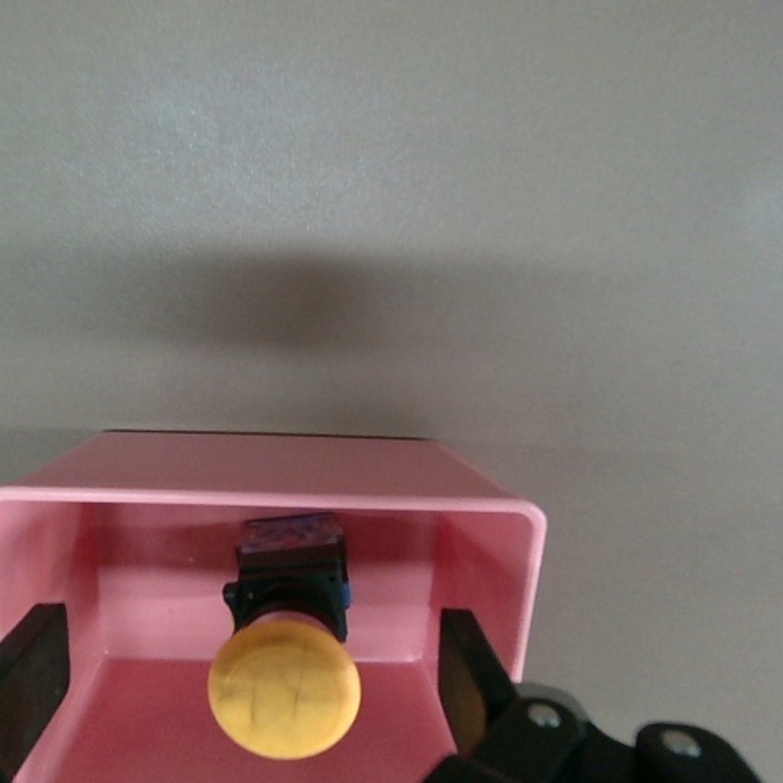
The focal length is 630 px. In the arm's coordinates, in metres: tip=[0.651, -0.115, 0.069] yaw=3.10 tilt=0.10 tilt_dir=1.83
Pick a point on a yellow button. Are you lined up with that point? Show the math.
Yellow button: pixel (284, 694)
Going straight down, the gripper lands at: (259, 623)
Error right in the picture ≈ 0.006 m
Error up in the picture ≈ -0.014 m
Picture right, in the arm's axes = (cos(yaw), sin(yaw)) = (cos(3.10), sin(3.10)) = (-0.999, 0.042)
Picture up, in the arm's axes = (-sin(yaw), cos(yaw)) = (-0.042, -0.999)
Move = error right × picture right + error up × picture up = 0.006 × (-0.999, 0.042) + (-0.014) × (-0.042, -0.999) = (-0.005, 0.014) m
Goal = tip + move = (0.651, -0.115) + (-0.005, 0.014) = (0.646, -0.101) m
Length of the move = √((-0.005)² + 0.014²) = 0.015 m
Lined up (within 0.02 m)? 0.015 < 0.02, so yes
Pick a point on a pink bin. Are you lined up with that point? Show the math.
Pink bin: pixel (265, 499)
Going straight down, the gripper lands at: (259, 623)
Error right in the picture ≈ 0.002 m
Error up in the picture ≈ 0.032 m
Picture right, in the arm's axes = (cos(yaw), sin(yaw)) = (cos(3.10), sin(3.10)) = (-0.999, 0.042)
Picture up, in the arm's axes = (-sin(yaw), cos(yaw)) = (-0.042, -0.999)
Move = error right × picture right + error up × picture up = 0.002 × (-0.999, 0.042) + 0.032 × (-0.042, -0.999) = (-0.003, -0.032) m
Goal = tip + move = (0.651, -0.115) + (-0.003, -0.032) = (0.648, -0.147) m
Length of the move = √((-0.003)² + (-0.032)²) = 0.032 m
Lined up (within 0.02 m)? 0.032 ≥ 0.02, so no
